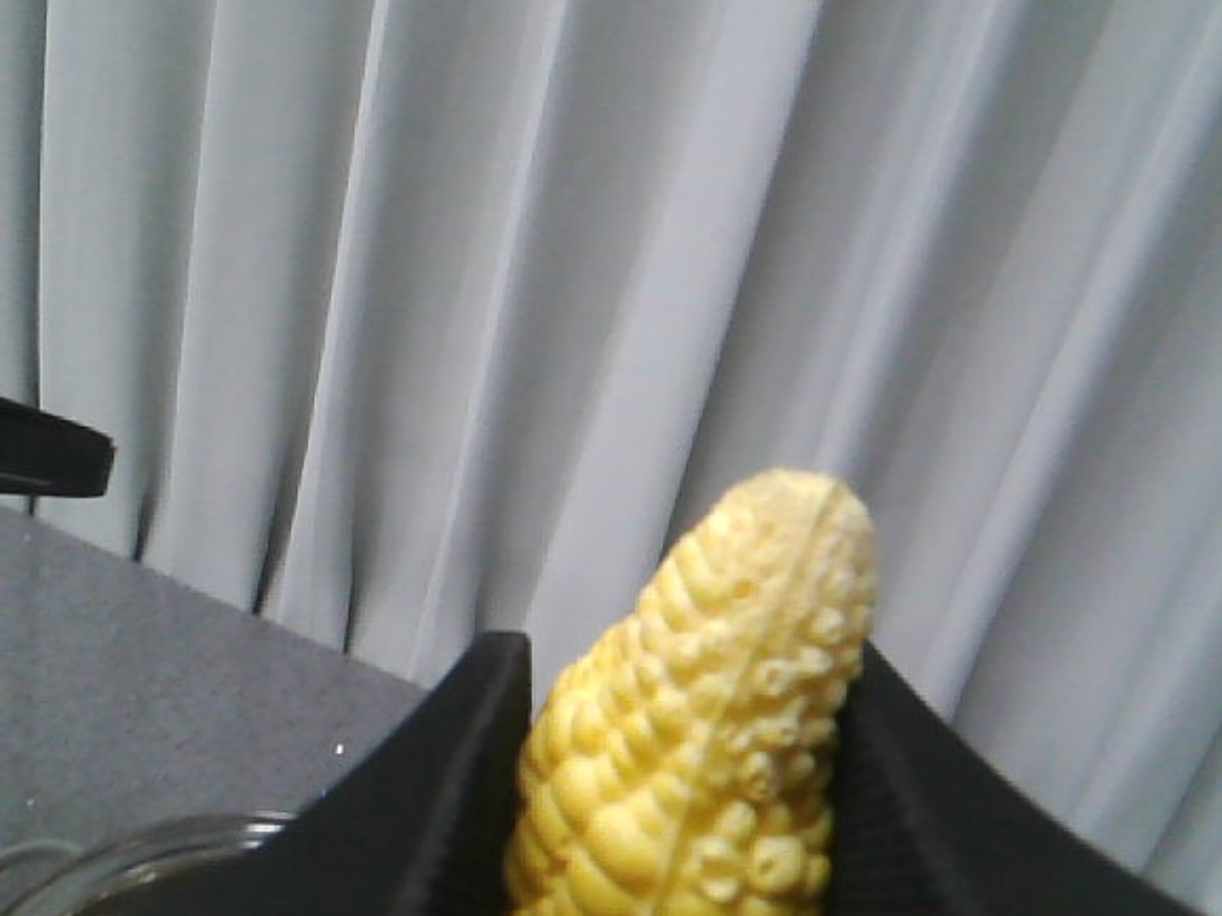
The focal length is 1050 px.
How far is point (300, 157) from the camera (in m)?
0.766
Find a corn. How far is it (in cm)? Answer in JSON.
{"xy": [667, 866], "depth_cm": 9.2}
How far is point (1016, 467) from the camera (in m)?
0.684
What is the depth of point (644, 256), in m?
0.721
